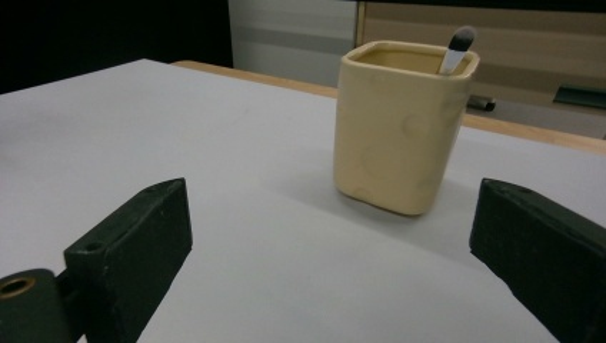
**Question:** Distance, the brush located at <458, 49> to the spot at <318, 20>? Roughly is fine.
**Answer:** 1453 millimetres.

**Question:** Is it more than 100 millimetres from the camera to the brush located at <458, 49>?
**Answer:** Yep.

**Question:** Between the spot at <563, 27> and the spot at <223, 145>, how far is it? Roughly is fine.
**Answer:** 1259 millimetres.

